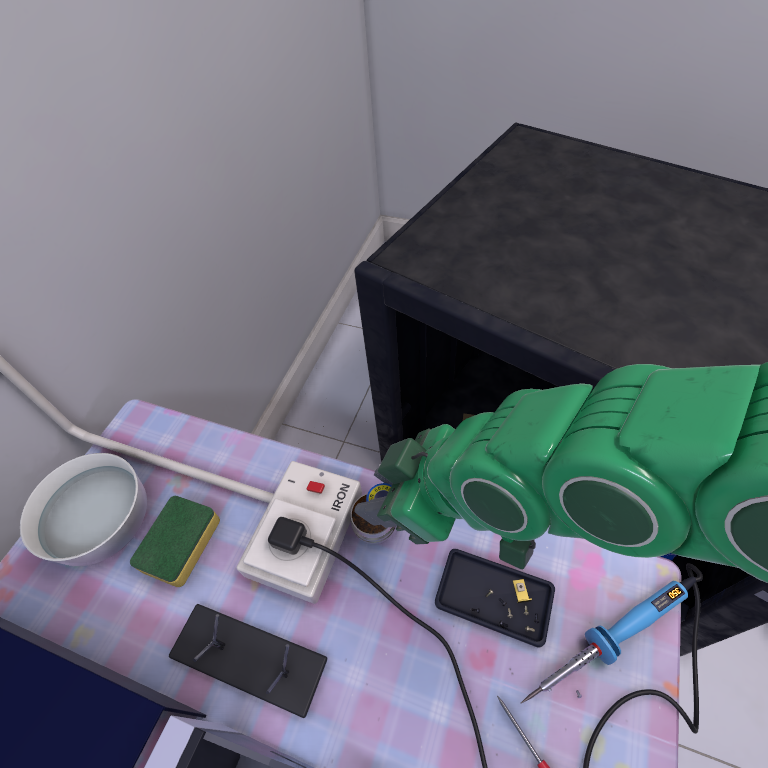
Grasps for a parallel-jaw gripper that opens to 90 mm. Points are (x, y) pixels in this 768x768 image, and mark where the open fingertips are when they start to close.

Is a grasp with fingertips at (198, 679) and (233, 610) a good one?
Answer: Yes

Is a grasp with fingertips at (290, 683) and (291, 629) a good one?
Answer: No

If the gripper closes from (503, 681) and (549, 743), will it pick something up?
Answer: No

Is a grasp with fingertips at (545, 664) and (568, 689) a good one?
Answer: Yes

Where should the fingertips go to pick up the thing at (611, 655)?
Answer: [[548, 659], [574, 690]]

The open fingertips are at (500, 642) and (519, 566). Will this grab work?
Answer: Yes

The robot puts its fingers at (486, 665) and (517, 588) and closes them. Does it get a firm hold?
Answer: No

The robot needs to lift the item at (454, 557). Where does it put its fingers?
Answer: [[484, 637], [502, 559]]

